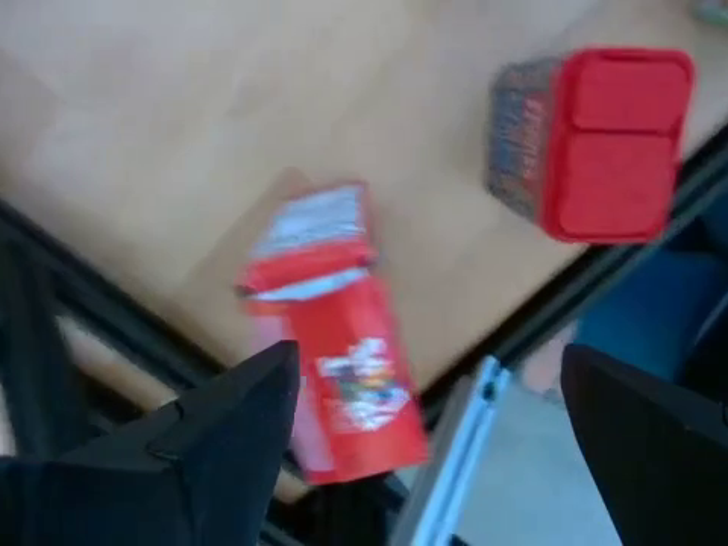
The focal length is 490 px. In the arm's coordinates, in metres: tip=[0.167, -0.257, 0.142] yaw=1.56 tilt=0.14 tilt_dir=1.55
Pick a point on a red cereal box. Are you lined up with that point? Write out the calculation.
Red cereal box: at (313, 288)
Going straight down, the gripper lands at: (364, 214)
Error right in the image ≈ -0.025 m
Error up in the image ≈ 0.008 m, ignoring height (the point only appears below the landing spot because of the viewpoint)
Image right, in the arm's axes = (cos(yaw), sin(yaw)) = (cos(1.56), sin(1.56)) = (0.011, 1.000)
Image up, in the arm's axes = (-sin(yaw), cos(yaw)) = (-1.000, 0.011)
Move = error right × image right + error up × image up = -0.025 × (0.011, 1.000) + 0.008 × (-1.000, 0.011) = (-0.008, -0.025) m
Target = tip + move = (0.167, -0.257) + (-0.008, -0.025) = (0.159, -0.282) m
Length of the move = √((-0.008)² + (-0.025)²) = 0.026 m
Lined up (within 0.02 m)? 0.026 ≥ 0.02, so no
